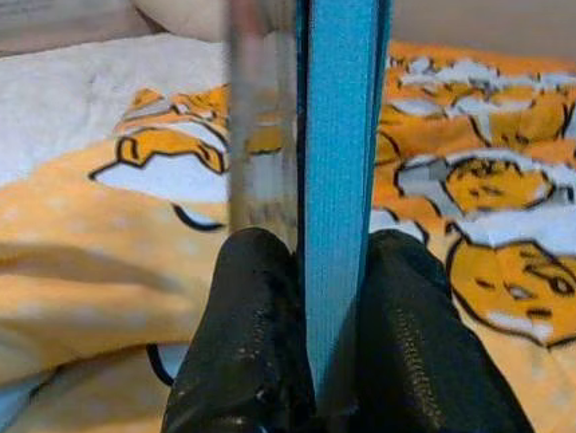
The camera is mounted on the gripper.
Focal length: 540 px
**please estimate depth for the point at 513,185
[centimetres] Leave out the unit.**
54.2

**The point at 166,176 is how far from the camera? [centimetres] Leave out the unit.**
46.5

**If I drew a straight line from the point at 166,176 to the point at 512,67, how long would it be? [centimetres] Leave out the unit.**
82.2

**how far apart the point at 466,280 and the point at 513,185
[centimetres] Leave out the unit.**
20.5

**camera to the point at 452,260 distance pls
[centimetres] Leave out the unit.**
39.8

**What's the camera depth reading for the point at 198,258? [centimetres] Leave out the unit.**
31.1

